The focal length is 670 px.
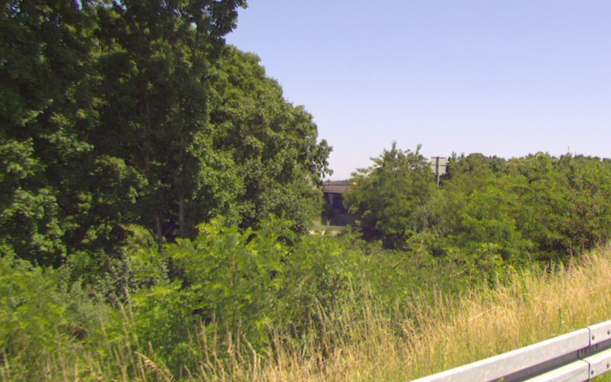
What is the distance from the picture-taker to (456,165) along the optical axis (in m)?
50.2

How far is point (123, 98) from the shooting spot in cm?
2876

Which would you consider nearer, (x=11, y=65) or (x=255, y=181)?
(x=11, y=65)

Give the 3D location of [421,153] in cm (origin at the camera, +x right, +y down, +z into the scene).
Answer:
(1119, -346, 6364)

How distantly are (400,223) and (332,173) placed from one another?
737 cm

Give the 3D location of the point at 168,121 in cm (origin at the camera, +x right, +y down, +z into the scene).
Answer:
(-580, -288, 2920)

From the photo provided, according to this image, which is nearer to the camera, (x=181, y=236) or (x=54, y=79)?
(x=54, y=79)

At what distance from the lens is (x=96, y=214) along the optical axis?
105ft

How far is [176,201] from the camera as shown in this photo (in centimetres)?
2881

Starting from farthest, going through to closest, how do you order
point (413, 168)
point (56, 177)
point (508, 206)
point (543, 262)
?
point (413, 168)
point (56, 177)
point (508, 206)
point (543, 262)

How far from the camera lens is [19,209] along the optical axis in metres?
25.7

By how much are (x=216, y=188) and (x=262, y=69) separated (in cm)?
2115

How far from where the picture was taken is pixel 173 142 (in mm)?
28298

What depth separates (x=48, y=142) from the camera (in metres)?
26.5

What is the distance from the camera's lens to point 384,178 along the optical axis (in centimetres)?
6279

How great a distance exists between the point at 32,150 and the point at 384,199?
41.9 m

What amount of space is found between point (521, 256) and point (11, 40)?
65.1 ft

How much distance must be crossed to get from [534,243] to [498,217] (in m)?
3.16

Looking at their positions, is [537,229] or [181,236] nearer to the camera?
[537,229]

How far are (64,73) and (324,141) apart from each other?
105ft

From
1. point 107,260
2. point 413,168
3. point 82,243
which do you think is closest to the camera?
point 107,260

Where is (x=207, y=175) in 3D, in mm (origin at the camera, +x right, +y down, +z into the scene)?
(-4023, -599, 28356)

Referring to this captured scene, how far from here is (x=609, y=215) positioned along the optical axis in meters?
22.2
